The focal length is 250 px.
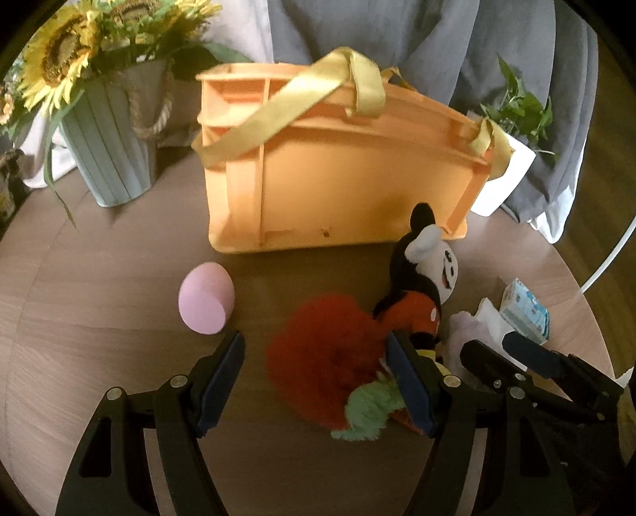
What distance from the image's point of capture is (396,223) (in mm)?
224

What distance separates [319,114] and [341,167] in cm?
4.6

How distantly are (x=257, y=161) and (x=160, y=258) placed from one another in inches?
4.80

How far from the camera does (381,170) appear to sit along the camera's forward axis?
0.554 ft

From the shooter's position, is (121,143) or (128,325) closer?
(128,325)

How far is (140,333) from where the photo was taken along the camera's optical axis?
5.38 inches

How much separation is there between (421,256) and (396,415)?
3.88 inches

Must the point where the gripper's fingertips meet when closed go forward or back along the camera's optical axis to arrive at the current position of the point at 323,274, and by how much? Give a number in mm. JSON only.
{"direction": "forward", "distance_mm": 67}

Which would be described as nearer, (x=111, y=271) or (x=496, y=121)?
(x=111, y=271)

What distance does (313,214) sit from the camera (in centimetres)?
19.2

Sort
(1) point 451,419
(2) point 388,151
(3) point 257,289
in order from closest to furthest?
(1) point 451,419
(2) point 388,151
(3) point 257,289

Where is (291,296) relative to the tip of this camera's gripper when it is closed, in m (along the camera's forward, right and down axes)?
(0.049, -0.017, -0.014)

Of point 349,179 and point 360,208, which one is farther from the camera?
point 360,208

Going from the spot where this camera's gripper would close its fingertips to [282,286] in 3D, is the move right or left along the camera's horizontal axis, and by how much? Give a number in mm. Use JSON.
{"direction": "left", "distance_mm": 24}

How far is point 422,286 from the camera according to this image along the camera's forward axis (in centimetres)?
14.2

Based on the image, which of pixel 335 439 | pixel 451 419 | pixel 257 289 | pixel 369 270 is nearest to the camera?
pixel 451 419

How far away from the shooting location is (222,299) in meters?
0.14

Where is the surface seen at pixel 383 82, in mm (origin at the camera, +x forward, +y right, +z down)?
(245, 93, -249)

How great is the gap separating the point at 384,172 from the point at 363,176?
0.02m

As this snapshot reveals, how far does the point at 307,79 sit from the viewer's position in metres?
0.10

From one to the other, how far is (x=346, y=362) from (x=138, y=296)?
0.529ft

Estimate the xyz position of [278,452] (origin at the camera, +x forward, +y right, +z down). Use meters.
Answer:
(0.109, -0.021, 0.104)

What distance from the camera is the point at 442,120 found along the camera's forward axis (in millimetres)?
134

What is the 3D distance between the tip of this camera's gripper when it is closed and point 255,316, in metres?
0.05

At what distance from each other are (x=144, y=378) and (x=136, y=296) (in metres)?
0.07

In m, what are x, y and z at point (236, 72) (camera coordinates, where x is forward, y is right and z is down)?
(0.194, -0.086, -0.218)

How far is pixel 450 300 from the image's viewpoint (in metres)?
0.20
